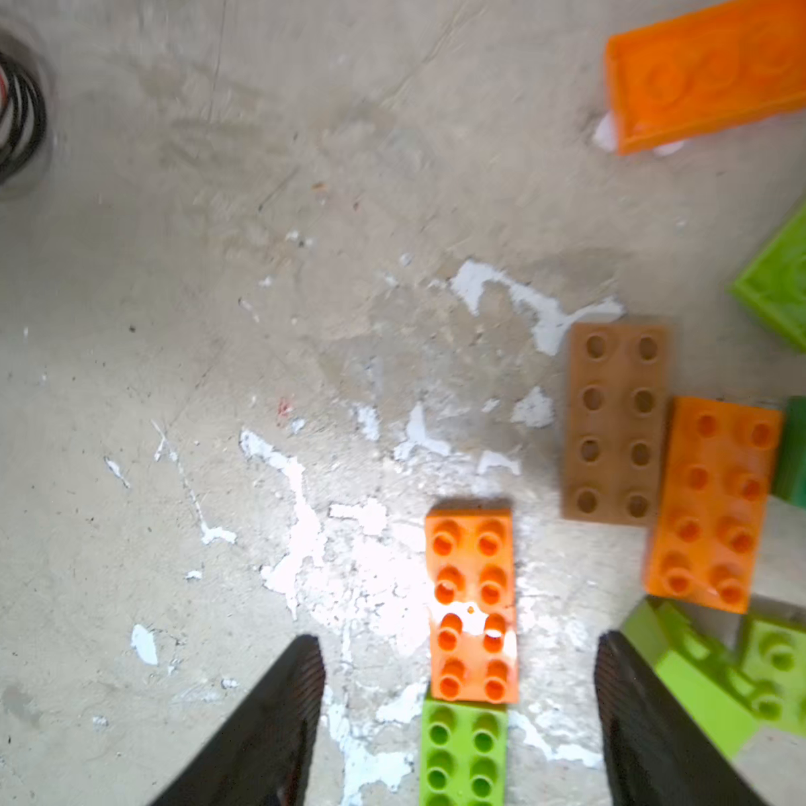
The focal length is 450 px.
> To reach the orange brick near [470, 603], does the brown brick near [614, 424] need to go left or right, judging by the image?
left
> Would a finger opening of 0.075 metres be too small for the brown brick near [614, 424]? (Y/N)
N.
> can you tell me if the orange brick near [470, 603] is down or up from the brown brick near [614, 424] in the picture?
down
